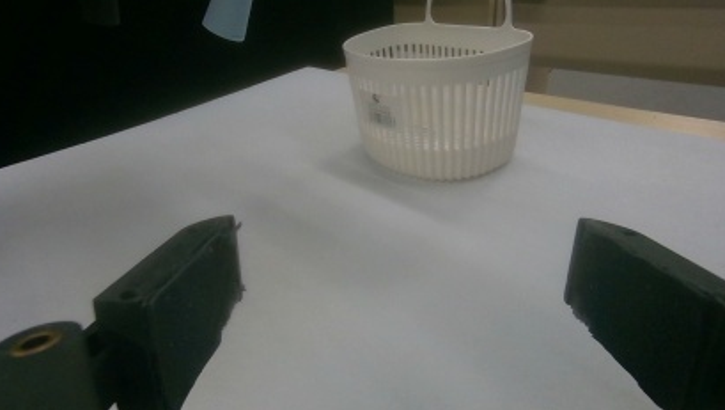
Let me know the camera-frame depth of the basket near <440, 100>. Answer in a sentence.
The basket near <440, 100> sits 11.2 inches from the camera.
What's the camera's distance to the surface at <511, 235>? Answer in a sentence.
Seen from the camera, the surface at <511, 235> lies at a depth of 10.3 inches.
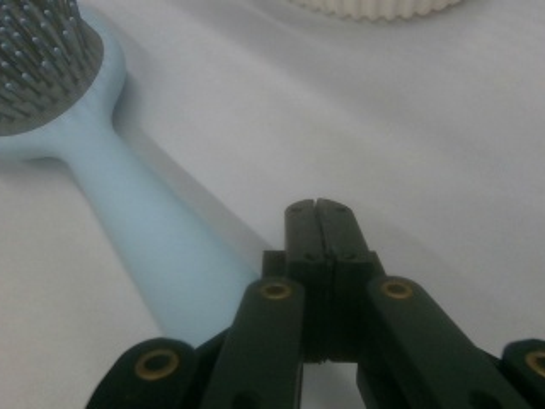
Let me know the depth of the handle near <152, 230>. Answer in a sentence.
The handle near <152, 230> sits 4.1 inches from the camera.
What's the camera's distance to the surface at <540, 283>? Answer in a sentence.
Seen from the camera, the surface at <540, 283> lies at a depth of 4.2 inches.
